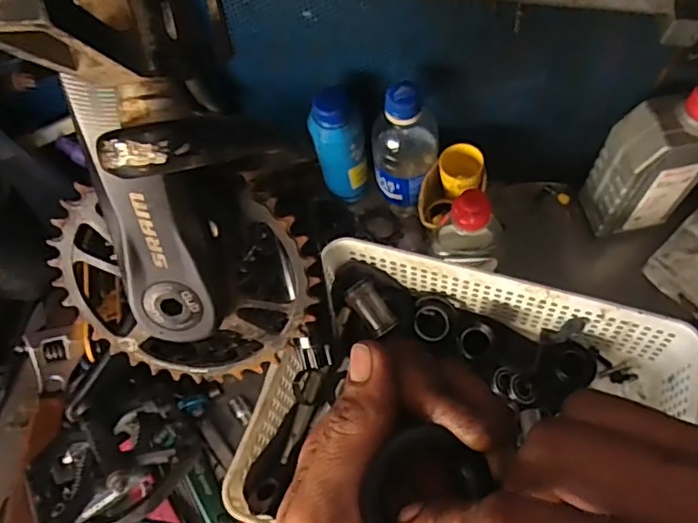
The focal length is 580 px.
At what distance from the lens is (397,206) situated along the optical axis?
0.608m

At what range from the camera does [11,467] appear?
0.504m

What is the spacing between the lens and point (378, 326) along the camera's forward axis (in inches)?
21.38

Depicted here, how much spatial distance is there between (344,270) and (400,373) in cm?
34.0

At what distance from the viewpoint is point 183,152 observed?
0.157 meters

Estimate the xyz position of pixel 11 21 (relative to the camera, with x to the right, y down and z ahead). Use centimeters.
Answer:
(-6.5, -4.6, 11.7)

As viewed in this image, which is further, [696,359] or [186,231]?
[696,359]

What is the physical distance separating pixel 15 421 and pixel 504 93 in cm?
51.6

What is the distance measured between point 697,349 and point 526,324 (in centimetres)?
14.5

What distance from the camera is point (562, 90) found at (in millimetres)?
516

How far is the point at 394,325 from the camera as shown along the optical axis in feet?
1.786

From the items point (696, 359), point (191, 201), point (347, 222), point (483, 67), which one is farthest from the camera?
point (347, 222)

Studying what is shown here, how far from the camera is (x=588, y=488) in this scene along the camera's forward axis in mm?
159

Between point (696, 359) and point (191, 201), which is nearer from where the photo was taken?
point (191, 201)

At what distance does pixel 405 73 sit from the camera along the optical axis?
500 millimetres

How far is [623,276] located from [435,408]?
481 millimetres

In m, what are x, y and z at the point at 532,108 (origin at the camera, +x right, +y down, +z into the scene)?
(0.172, -0.144, 0.531)

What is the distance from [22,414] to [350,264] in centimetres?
31.2

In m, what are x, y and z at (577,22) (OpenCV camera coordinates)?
(0.178, -0.187, 0.439)

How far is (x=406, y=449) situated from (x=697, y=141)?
1.235 ft

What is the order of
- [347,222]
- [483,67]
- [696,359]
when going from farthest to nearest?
[347,222]
[483,67]
[696,359]

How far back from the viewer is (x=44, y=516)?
41.4cm

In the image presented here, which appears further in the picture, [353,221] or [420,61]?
[353,221]
